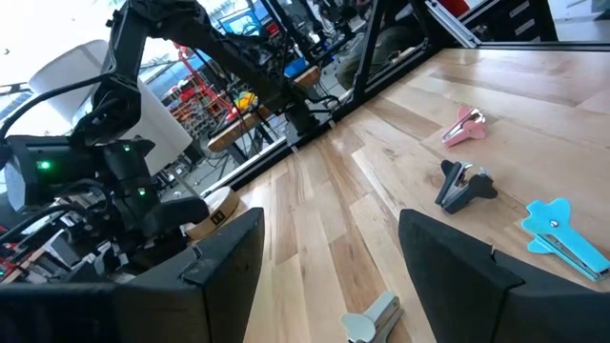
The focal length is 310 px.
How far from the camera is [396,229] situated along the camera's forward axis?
1.129 feet

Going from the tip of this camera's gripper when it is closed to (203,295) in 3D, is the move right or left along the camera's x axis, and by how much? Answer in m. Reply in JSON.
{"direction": "left", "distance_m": 0.029}

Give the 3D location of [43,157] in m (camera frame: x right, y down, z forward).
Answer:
(-0.269, -0.017, 0.311)

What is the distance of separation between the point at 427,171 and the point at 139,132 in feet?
1.664

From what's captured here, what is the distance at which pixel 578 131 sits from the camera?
0.301 meters

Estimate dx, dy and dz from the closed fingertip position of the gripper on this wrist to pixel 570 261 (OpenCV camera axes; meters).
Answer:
(0.173, 0.041, 0.103)

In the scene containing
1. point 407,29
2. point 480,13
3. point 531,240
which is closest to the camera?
point 531,240

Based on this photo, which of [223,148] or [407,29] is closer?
[407,29]

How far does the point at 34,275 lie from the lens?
314.4cm

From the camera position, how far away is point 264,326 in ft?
1.138

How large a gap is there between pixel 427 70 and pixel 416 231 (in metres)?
0.673

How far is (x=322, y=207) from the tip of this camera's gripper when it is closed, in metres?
0.369

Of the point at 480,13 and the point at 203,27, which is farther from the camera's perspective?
the point at 480,13

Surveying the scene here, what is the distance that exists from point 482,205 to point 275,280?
25.9cm

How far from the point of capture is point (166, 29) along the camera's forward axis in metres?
0.515

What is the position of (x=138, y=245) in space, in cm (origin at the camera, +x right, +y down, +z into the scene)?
(-18.9, 7.9, 34.4)

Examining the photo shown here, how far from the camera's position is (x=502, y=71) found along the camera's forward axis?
1.560 ft

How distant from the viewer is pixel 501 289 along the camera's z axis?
60 millimetres

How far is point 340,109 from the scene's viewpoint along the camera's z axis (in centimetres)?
74.5

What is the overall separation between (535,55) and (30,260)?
4.256 metres

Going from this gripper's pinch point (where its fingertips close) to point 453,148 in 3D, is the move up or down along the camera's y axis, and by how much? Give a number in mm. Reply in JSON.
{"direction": "up", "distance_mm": 54}

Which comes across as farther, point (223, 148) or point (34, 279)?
point (34, 279)

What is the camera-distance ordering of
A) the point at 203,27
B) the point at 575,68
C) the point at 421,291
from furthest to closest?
the point at 203,27, the point at 575,68, the point at 421,291

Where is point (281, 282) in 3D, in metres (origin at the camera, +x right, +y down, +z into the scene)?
(-0.033, 0.137, 0.391)

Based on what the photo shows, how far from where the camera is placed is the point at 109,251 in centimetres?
36.0

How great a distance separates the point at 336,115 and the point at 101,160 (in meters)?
0.515

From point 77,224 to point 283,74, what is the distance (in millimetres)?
504
